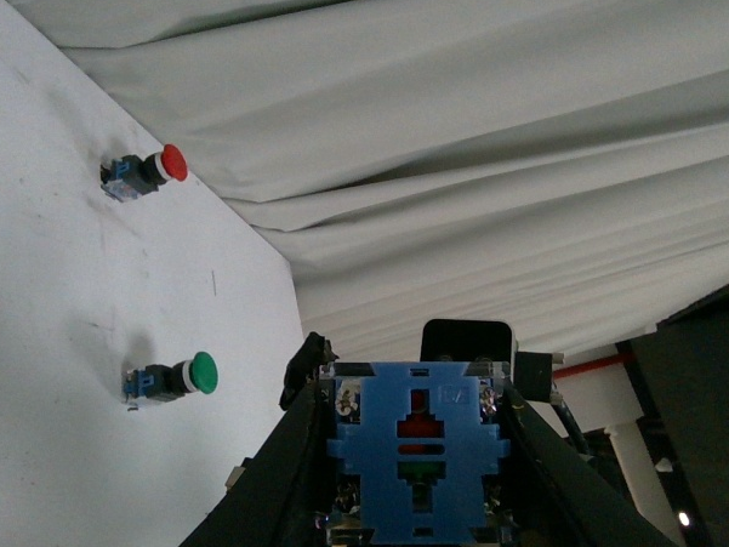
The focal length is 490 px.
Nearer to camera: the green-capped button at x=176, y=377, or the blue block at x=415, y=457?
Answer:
The blue block.
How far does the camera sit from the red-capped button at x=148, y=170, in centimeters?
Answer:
47 cm.
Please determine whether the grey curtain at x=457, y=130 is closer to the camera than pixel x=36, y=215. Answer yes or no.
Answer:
No.
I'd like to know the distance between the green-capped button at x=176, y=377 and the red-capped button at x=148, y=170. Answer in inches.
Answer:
8 in.
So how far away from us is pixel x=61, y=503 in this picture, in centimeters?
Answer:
33 cm.
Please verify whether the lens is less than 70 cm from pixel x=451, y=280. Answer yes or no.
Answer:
No.
